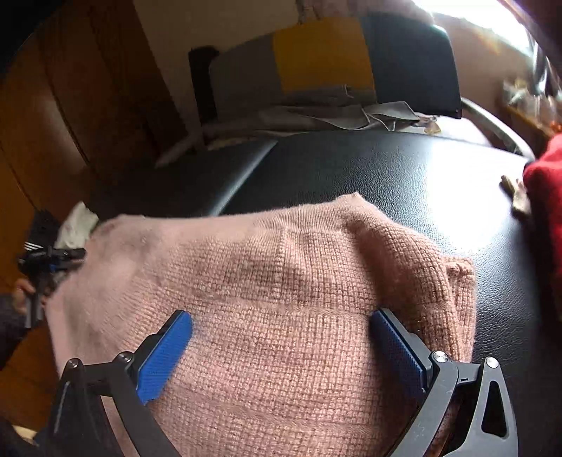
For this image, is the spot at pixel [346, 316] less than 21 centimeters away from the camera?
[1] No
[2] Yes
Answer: 2
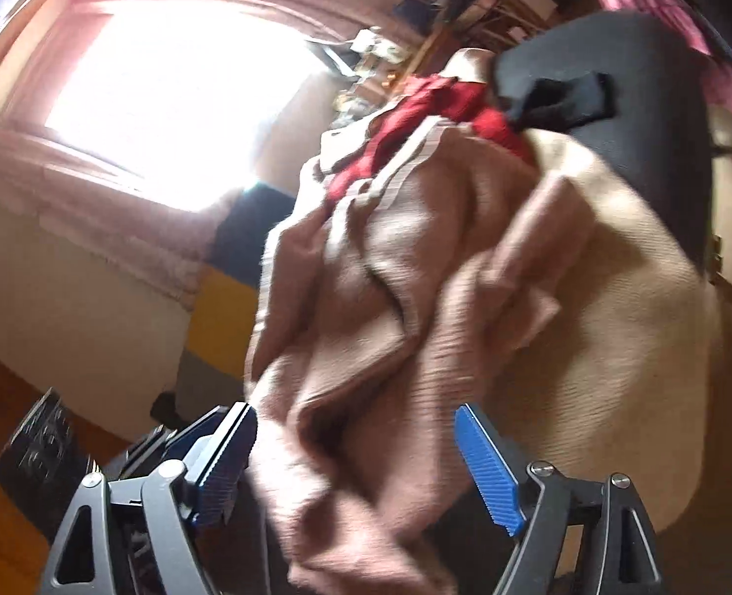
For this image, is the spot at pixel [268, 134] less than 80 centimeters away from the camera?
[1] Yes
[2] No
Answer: 2
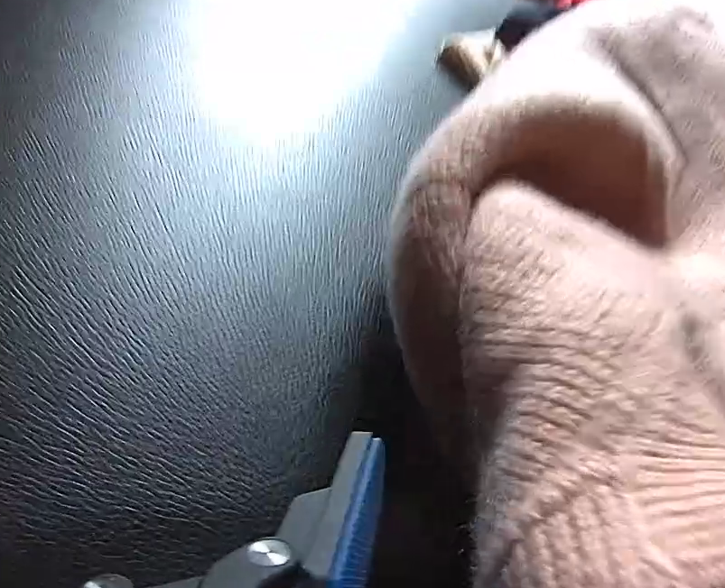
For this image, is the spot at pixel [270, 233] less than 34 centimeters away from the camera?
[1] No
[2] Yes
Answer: 2
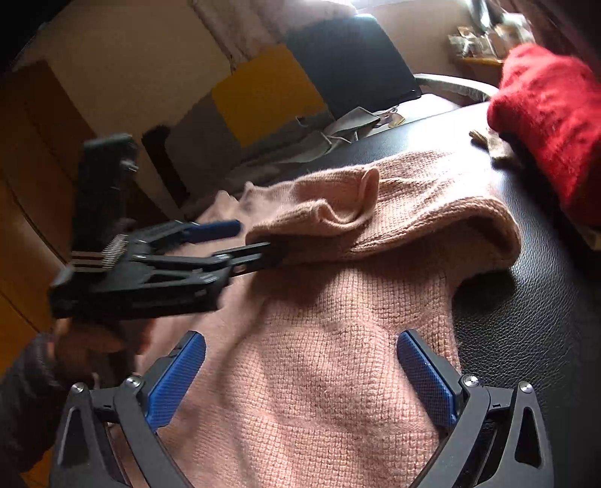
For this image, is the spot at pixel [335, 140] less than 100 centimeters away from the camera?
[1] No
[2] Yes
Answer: 2
